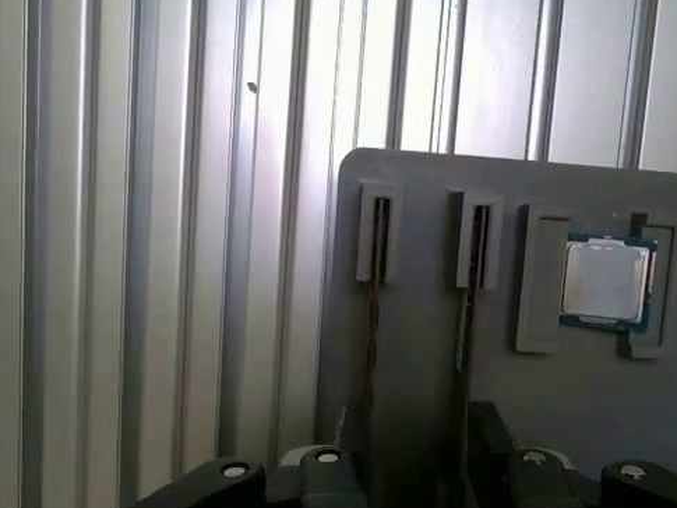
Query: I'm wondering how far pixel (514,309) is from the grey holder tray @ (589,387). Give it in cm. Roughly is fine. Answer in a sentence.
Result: Pixel (514,309) lies at a distance from the grey holder tray @ (589,387) of about 5 cm.
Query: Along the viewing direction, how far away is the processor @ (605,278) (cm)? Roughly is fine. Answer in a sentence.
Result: In this image, the depth of the processor @ (605,278) is roughly 21 cm.
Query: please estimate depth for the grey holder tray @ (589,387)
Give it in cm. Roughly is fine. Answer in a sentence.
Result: From the viewpoint of this photo, the grey holder tray @ (589,387) is 22 cm away.
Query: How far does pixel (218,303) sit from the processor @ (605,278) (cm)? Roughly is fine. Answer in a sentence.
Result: From the processor @ (605,278) to pixel (218,303) it is 15 cm.
